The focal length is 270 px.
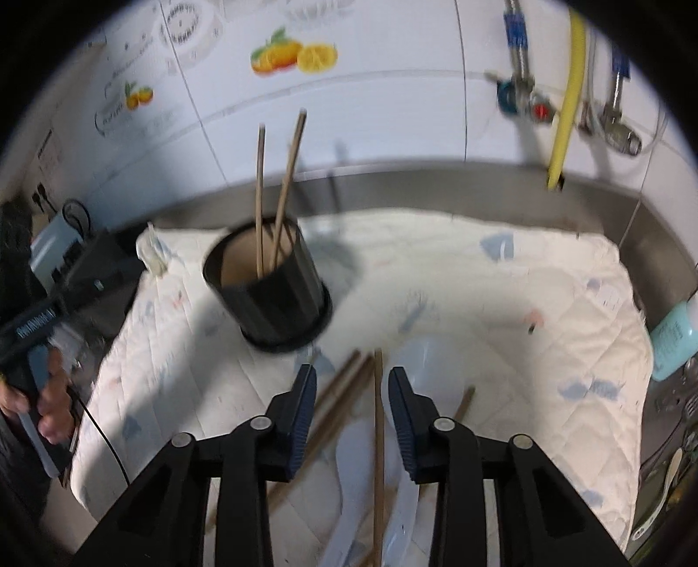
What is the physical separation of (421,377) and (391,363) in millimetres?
31

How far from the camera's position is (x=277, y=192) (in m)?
0.32

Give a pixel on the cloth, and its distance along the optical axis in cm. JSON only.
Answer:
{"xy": [502, 305], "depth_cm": 26.0}

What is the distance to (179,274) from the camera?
411 millimetres

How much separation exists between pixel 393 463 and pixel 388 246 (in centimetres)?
24.8

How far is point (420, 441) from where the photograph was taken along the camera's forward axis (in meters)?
0.07

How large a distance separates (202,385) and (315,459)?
16.1 cm

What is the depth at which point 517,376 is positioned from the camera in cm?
21.3

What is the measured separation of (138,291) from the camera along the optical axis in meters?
0.41

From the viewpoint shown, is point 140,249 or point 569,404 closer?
point 569,404

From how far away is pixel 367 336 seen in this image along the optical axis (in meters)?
0.28

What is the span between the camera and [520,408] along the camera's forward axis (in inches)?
7.62

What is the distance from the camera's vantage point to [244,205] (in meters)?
0.34

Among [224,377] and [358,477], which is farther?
[224,377]

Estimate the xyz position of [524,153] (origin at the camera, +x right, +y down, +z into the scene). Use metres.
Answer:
(0.214, -0.181, 0.240)

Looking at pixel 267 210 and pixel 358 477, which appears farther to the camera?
pixel 267 210

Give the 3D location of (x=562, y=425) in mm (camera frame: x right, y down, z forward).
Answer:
(197, 116, 169)

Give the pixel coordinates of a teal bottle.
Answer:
(674,345)

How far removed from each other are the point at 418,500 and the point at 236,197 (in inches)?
15.88
